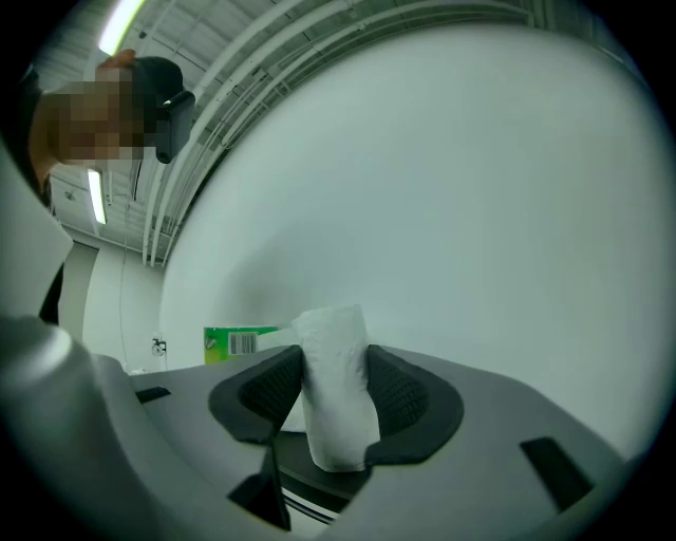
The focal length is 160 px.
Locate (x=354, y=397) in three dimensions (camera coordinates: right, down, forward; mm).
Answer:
(13, 90, 92)

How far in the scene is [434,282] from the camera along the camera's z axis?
0.131 meters

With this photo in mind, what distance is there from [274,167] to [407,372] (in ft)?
1.562

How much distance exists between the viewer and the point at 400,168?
17.5 centimetres

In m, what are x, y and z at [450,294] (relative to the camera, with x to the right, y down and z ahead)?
(0.100, 0.023, 0.121)

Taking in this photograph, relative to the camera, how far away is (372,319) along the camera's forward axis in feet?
0.497

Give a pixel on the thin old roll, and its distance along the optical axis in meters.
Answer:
(335, 396), 0.091 meters

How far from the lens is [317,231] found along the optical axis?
218 mm

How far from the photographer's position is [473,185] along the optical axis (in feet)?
0.414

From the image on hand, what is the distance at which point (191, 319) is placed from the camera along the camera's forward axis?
0.476 m

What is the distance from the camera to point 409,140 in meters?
0.178

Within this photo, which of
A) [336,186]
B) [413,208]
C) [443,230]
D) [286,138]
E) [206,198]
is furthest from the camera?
[206,198]

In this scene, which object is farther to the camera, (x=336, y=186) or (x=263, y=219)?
(x=263, y=219)

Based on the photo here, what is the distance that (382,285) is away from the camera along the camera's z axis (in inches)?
6.10

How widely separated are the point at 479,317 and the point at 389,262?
97 mm

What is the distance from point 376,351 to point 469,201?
0.166 meters

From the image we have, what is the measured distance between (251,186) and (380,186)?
1.320 ft
